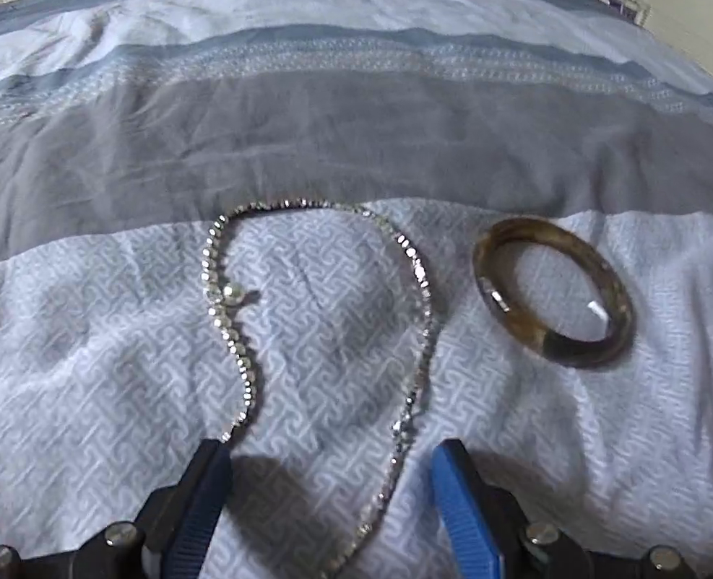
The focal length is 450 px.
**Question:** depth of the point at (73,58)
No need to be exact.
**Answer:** From where the picture was taken, the point at (73,58) is about 13 inches away.

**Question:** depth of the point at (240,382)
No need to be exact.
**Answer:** From where the picture was taken, the point at (240,382) is about 5 inches away.

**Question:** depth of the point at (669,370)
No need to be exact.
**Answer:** From where the picture was taken, the point at (669,370) is about 6 inches away.

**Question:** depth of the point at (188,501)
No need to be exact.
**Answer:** From where the picture was taken, the point at (188,501) is about 3 inches away.

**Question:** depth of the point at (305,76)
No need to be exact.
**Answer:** From where the picture was taken, the point at (305,76) is about 11 inches away.

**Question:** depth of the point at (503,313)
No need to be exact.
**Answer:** From where the picture was taken, the point at (503,313) is about 6 inches away.

